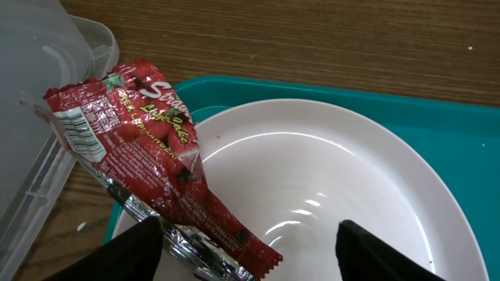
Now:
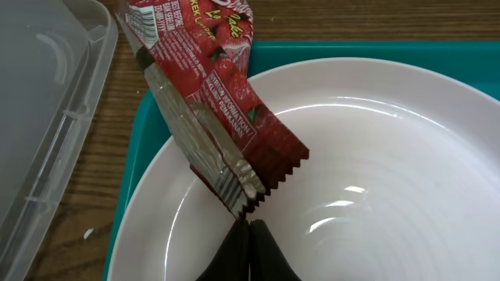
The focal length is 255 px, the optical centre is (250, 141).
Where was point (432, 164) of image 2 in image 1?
[362, 184]
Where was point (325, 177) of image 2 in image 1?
[284, 189]
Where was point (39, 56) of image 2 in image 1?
[42, 66]
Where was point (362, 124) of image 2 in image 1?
[314, 150]
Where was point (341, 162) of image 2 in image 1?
[297, 179]
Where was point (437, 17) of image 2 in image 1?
[378, 71]
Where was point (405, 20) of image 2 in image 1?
[355, 70]
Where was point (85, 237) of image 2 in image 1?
[78, 230]
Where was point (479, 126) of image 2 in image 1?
[394, 158]
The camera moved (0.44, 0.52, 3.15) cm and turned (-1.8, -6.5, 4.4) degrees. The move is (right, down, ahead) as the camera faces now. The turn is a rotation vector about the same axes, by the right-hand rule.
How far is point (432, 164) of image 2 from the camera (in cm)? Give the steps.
Match in image 1: (362, 184)
Lens distortion: small
Without the rotation = (362, 184) rotated by (1.8, 6.5, -4.4) degrees = (401, 168)
Shift in x = 401 - 432 = -31 px
Pixels from centre = 401 - 250 = 151 px
Depth = (focal length · move right - pixels from centre · move ahead) / shift = (255 · 0.44 - 151 · 3.15) / (-31) = (112.2 - 475.65) / (-31) = -363.45 / (-31) = 11.7 cm
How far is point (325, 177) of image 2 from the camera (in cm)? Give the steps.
Match in image 1: (284, 189)
Lens distortion: small
Without the rotation = (284, 189) rotated by (1.8, 6.5, -4.4) degrees = (317, 178)
Shift in x = 317 - 325 = -8 px, too small to triangulate
Estimated depth ≈ 11.8 cm
